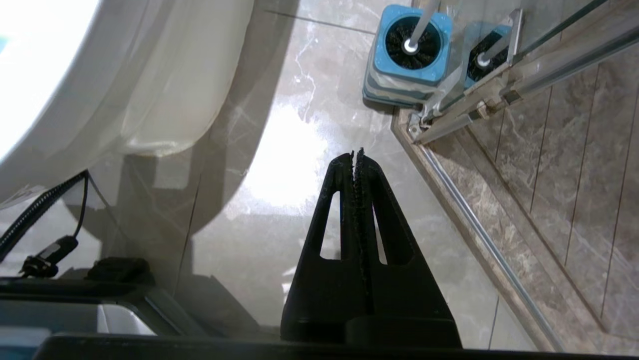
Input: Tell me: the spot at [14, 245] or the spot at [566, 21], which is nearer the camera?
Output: The spot at [566, 21]
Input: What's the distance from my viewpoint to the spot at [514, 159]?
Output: About 58.0 cm
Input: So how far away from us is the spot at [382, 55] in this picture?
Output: About 43.8 cm
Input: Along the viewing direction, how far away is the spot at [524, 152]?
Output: About 58.1 cm
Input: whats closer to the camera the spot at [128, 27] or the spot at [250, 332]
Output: The spot at [128, 27]
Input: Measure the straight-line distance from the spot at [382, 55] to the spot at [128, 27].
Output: About 30.8 cm
